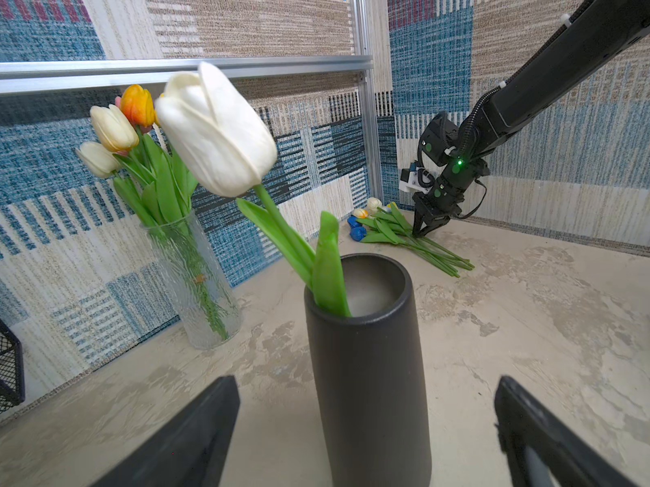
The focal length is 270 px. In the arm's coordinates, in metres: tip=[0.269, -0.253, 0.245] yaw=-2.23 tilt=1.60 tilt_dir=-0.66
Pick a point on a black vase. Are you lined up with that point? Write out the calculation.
Black vase: pixel (366, 350)
Going straight down, the gripper lands: below the picture
Gap right in the picture ≈ -0.002 m
Gap up in the picture ≈ 0.053 m
Picture right, in the arm's axes = (cos(yaw), sin(yaw)) = (cos(-2.23), sin(-2.23)) = (-0.612, -0.790)
Picture up, in the arm's axes = (-sin(yaw), cos(yaw)) = (0.790, -0.612)
Move = gap right × picture right + gap up × picture up = -0.002 × (-0.612, -0.790) + 0.053 × (0.790, -0.612) = (0.043, -0.031) m
Target = tip + move = (0.269, -0.253) + (0.043, -0.031) = (0.312, -0.284) m
Distance to move = √(0.043² + (-0.031)²) = 0.053 m
Lined up (within 0.02 m)? 0.053 ≥ 0.02, so no
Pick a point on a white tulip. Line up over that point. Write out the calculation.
White tulip: pixel (95, 156)
Going straight down, the gripper lands: below the picture
Gap right in the picture ≈ -0.315 m
Gap up in the picture ≈ 0.278 m
Picture right, in the arm's axes = (cos(yaw), sin(yaw)) = (cos(-2.23), sin(-2.23)) = (-0.612, -0.790)
Picture up, in the arm's axes = (-sin(yaw), cos(yaw)) = (0.790, -0.612)
Move = gap right × picture right + gap up × picture up = -0.315 × (-0.612, -0.790) + 0.278 × (0.790, -0.612) = (0.412, 0.079) m
Target = tip + move = (0.269, -0.253) + (0.412, 0.079) = (0.681, -0.174) m
Distance to move = √(0.412² + 0.079²) = 0.420 m
Already lined up (within 0.02 m)? 0.420 ≥ 0.02, so no
